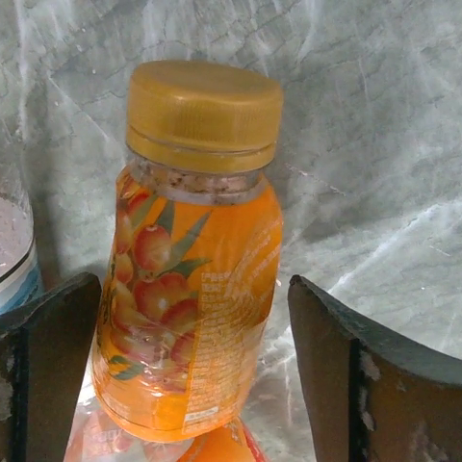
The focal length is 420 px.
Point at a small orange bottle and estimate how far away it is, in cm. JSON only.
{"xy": [192, 260], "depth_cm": 10.4}
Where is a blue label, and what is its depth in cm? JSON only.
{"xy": [7, 297], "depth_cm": 14.1}
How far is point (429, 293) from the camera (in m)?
0.165
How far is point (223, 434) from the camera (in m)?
0.184
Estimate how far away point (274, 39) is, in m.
0.120
